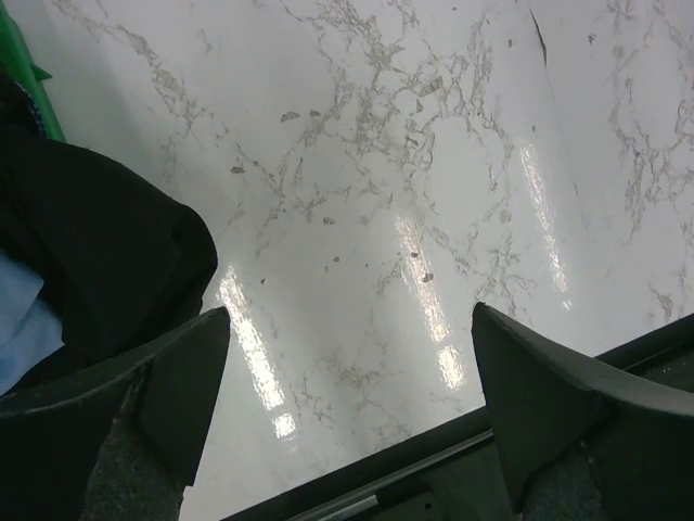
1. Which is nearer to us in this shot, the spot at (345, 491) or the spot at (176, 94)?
the spot at (176, 94)
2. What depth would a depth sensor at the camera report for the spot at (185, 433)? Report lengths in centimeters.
11.0 cm
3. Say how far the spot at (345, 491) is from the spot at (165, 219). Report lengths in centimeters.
29.5 cm
